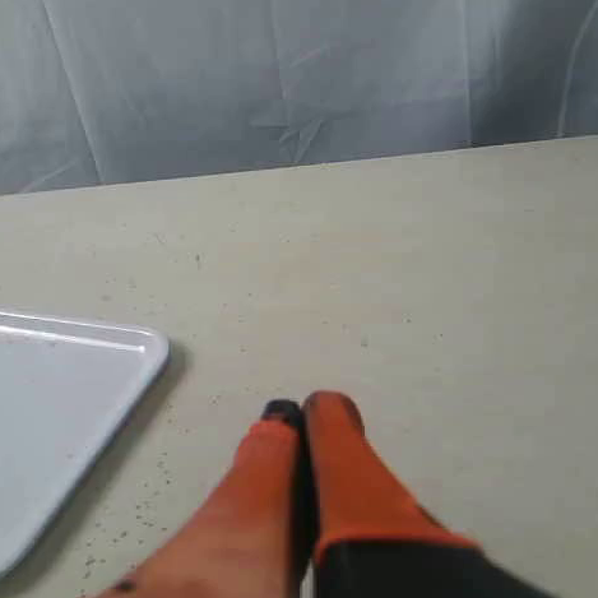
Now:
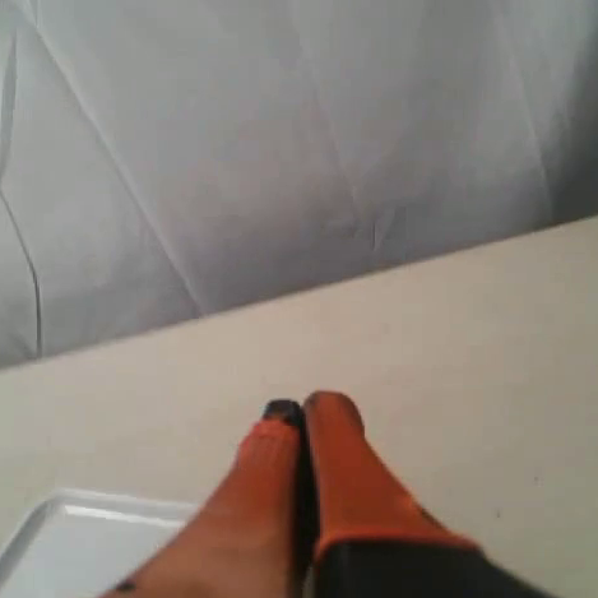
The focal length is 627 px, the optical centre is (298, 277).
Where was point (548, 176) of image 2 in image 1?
[474, 109]
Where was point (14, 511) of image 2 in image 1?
out of view
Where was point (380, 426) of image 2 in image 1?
[271, 267]
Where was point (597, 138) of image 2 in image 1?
[523, 77]
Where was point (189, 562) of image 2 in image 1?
on the gripper
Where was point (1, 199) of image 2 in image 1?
out of view
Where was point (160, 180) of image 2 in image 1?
[86, 32]
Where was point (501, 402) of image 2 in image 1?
[393, 256]
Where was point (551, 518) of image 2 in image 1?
[421, 338]
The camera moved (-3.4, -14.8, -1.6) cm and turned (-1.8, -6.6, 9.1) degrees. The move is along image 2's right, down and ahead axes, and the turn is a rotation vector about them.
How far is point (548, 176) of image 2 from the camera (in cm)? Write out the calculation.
Same point in image 1: (474, 109)
Lens distortion: small
Corrected for the turn = (474, 109) rotated by (1.8, 6.6, -9.1) degrees = (524, 48)
Parallax in y = 48 - 176 = -128 px
Pixels from centre = 48 - 277 = -229 px
Depth = (focal length × move down - pixels from centre × move ahead) / parallax = (627 × (-14.8) - (-229) × (-1.6)) / (-128) = (-9279.6 - 366.4) / (-128) = -9646 / (-128) = 75.4 cm
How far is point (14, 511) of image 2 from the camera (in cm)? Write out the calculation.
Same point in image 1: out of view, so can't triangulate
Estimated depth ≈ 55.9 cm
